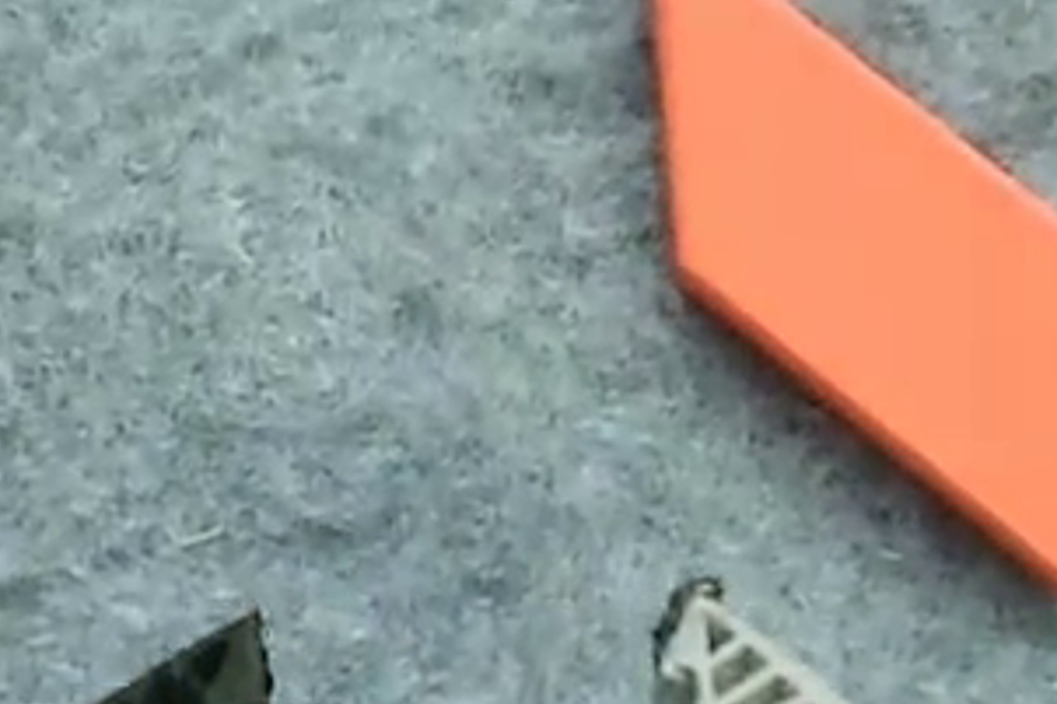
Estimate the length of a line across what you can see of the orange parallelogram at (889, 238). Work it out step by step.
Physical size ≈ 2.6 cm
Endpoints: (784, 369), (969, 140)
Size in pixels = √((969 - 784)² + (369 - 140)²) = 294 px
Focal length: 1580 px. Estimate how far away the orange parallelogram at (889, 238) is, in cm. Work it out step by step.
Depth = focal length · physical size / size in pixels = 1580 · 2.6 / 294 = 14.0 cm
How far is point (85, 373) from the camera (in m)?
0.160
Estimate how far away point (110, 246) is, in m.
0.160
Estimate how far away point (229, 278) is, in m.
0.158
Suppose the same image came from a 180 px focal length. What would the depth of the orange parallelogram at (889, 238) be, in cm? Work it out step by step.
Depth = focal length · physical size / size in pixels = 180 · 2.6 / 294 = 1.6 cm
